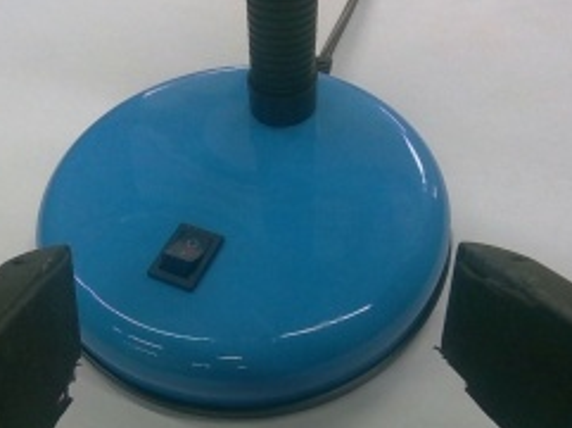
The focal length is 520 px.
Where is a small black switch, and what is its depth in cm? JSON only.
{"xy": [188, 250], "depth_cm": 15.3}
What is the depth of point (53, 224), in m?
0.17
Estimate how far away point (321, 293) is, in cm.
14.5
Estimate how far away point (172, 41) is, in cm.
26.4
